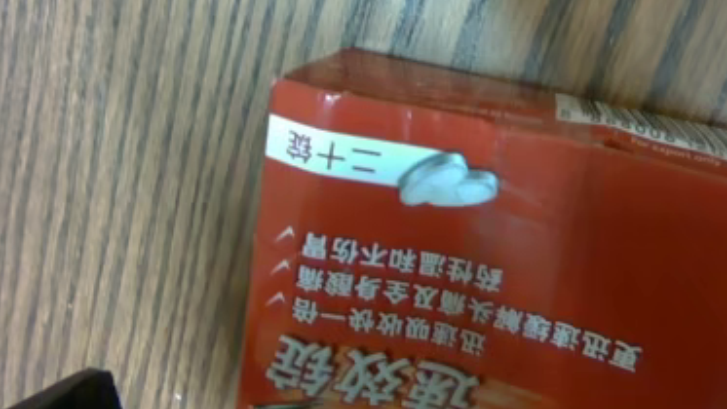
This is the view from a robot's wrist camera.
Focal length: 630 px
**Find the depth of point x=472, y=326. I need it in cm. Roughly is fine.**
Approx. 8cm

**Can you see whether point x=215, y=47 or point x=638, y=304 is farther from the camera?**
Point x=215, y=47

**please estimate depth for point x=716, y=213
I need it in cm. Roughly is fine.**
Approx. 7cm

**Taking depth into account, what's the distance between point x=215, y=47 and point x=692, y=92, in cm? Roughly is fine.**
Approx. 8cm

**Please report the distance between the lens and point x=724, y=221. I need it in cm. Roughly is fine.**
Approx. 7cm

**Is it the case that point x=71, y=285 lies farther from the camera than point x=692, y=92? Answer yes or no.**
Yes

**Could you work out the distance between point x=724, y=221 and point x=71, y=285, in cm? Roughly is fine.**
Approx. 13cm

